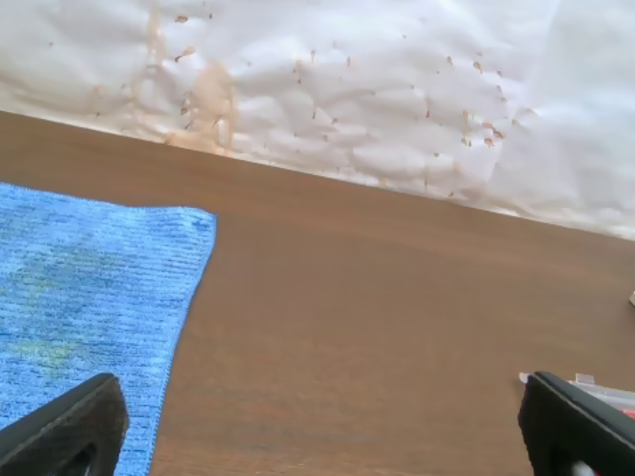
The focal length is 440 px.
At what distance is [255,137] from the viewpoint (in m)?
0.601

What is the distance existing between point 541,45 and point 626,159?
0.697 ft

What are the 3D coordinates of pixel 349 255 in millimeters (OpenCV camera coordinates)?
(33, 18, 463)

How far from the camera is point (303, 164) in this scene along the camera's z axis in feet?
2.032

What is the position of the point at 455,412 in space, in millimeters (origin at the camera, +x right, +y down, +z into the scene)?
(98, 125, 317)

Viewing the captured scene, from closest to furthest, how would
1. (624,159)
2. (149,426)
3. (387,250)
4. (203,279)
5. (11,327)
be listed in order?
(149,426) < (11,327) < (203,279) < (387,250) < (624,159)

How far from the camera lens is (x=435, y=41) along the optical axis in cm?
54.2

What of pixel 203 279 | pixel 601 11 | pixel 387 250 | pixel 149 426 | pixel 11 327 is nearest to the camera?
pixel 149 426

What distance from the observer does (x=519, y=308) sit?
44.8cm

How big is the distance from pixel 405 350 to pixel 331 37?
387mm

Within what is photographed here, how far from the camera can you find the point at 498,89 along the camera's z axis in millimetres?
569

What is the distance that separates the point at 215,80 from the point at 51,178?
230 millimetres

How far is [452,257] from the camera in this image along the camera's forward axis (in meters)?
0.507

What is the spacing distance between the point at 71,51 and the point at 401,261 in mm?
484

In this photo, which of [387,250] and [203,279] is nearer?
[203,279]

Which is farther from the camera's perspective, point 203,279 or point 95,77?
point 95,77

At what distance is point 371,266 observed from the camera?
45.7 centimetres

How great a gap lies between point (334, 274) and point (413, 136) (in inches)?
10.53

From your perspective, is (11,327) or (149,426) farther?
(11,327)

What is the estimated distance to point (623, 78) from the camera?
56.7 centimetres

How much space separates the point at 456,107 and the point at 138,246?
428 mm

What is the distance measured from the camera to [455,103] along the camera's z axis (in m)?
0.577

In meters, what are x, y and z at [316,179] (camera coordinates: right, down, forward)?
(-0.001, -0.079, 0.607)
